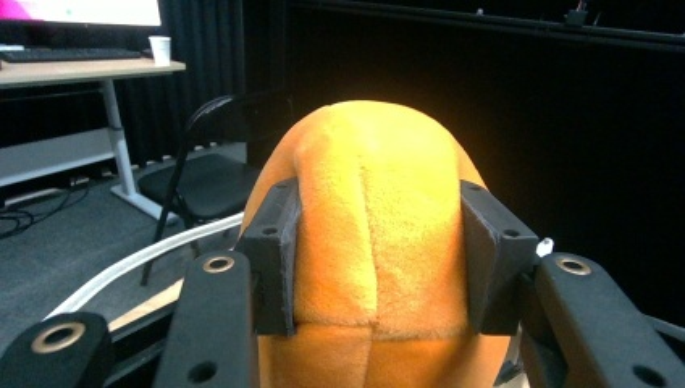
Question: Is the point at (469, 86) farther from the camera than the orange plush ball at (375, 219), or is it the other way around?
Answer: the point at (469, 86)

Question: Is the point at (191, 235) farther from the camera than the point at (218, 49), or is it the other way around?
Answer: the point at (218, 49)

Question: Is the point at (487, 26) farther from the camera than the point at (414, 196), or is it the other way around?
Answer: the point at (487, 26)

